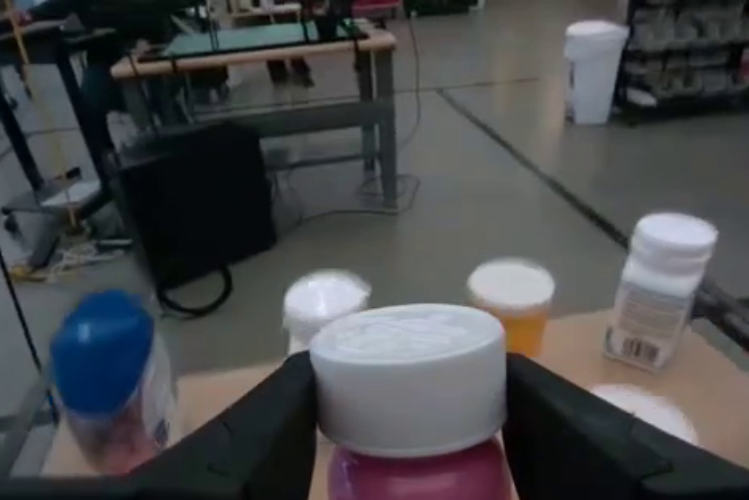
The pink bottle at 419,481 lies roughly 27 mm from the fingertips.
